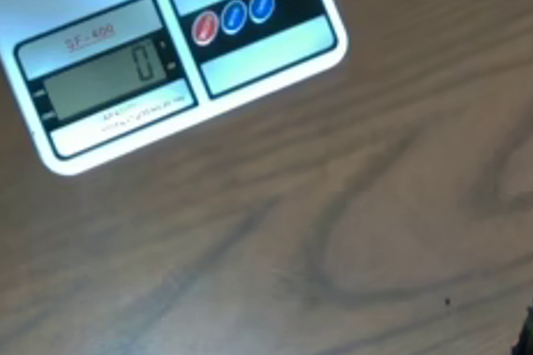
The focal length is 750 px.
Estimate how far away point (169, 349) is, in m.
0.331
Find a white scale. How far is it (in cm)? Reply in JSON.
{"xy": [158, 33], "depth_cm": 33.7}
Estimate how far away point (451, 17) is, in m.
0.376
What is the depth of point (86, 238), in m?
0.336
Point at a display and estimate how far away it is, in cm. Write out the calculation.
Position in the image: (98, 81)
Endpoints: (52, 100), (159, 56)
Span in the image = √((159 - 52)² + (100 - 56)²) = 116 px
True span ≈ 5.1 cm
Distance from the camera = focal length · true span / span in the image = 750 · 5.1 / 116 = 33.0 cm
